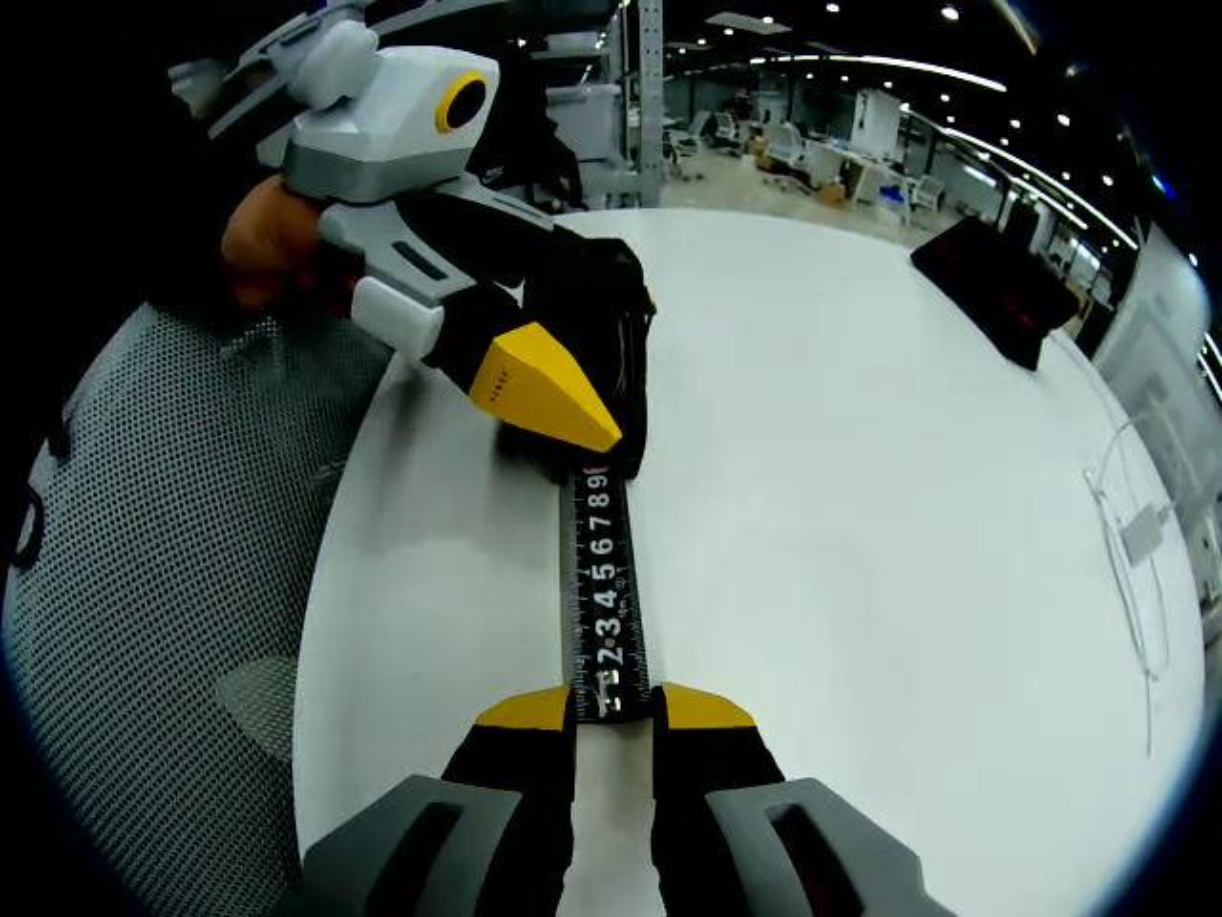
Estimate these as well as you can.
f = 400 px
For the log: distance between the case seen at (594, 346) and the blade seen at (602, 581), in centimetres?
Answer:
About 8.5 cm apart.
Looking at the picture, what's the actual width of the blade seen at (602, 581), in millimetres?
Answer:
24 mm or so.
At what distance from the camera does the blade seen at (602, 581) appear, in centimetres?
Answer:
I'd estimate 13.2 cm.
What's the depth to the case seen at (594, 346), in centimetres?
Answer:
14.4 cm from the camera.
